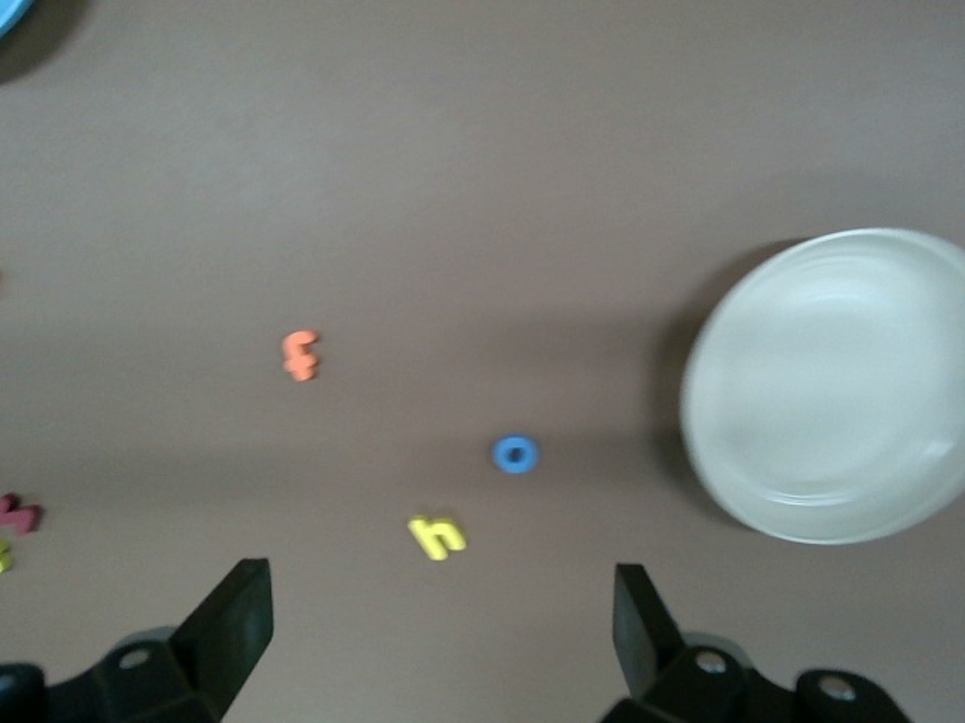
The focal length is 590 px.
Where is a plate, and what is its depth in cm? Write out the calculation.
Pixel: (822, 395)
Opposite edges: (823, 237), (823, 543)
Span in the image = 543 - 237 = 306 px
Physical span ≈ 19.7 cm
Depth = focal length · physical span / span in the image = 590 · 19.7 / 306 = 38.0 cm
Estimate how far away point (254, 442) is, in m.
0.378
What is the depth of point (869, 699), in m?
0.093
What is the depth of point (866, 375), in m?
0.366
